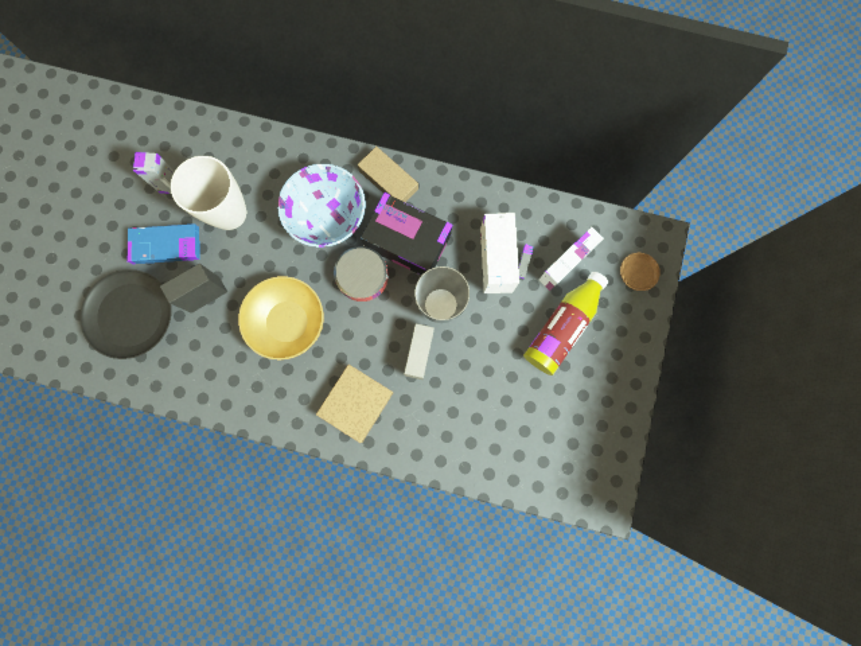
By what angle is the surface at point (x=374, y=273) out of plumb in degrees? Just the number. 90
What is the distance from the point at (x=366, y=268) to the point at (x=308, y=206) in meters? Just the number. 0.15
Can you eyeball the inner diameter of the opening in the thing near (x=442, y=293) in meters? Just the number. 0.08
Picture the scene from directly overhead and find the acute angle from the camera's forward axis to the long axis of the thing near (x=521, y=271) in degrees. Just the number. 14
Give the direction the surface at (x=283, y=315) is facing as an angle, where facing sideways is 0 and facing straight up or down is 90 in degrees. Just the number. 90
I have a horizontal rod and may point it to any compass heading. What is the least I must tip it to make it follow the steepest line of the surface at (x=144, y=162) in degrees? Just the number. 0
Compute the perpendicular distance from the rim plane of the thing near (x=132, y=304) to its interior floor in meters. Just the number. 0.01
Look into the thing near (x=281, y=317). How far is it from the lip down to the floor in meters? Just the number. 0.04
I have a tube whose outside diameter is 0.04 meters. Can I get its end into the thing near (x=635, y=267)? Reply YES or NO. YES
